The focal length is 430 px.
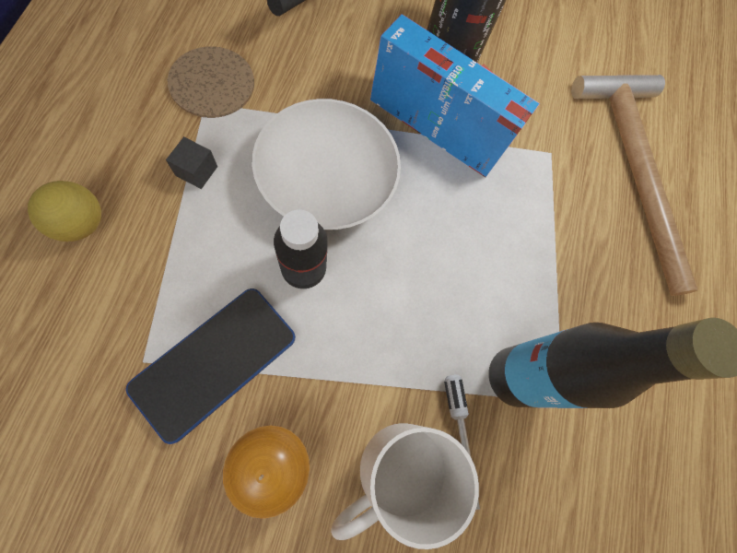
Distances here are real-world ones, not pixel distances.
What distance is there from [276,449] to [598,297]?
1.211 ft

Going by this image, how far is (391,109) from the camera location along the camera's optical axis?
500 mm

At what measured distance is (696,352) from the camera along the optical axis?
212 millimetres

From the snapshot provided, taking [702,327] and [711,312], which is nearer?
[702,327]

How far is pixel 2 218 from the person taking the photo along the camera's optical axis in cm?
42.4

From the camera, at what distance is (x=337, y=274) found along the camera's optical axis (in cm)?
44.4

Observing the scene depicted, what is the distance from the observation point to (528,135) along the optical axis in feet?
1.716

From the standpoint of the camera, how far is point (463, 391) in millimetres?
408

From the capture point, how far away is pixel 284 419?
1.310ft

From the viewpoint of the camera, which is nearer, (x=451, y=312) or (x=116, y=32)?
(x=451, y=312)

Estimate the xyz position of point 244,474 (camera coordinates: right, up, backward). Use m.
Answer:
(-0.094, -0.151, -0.326)

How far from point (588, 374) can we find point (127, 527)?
15.21 inches

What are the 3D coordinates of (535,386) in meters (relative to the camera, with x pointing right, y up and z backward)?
(0.134, -0.088, -0.343)

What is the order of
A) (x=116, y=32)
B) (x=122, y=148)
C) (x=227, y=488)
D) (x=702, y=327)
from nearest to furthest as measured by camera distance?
1. (x=702, y=327)
2. (x=227, y=488)
3. (x=122, y=148)
4. (x=116, y=32)

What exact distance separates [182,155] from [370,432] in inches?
12.95

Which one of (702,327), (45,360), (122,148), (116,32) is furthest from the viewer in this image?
(116,32)

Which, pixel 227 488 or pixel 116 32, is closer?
pixel 227 488

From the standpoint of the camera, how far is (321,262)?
380mm

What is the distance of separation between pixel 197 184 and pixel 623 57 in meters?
0.573

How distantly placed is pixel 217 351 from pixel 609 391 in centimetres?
32.2

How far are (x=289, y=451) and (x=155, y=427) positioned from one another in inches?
5.12

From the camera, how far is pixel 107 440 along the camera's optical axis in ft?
1.242

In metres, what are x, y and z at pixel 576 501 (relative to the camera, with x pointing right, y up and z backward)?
(0.197, -0.214, -0.407)
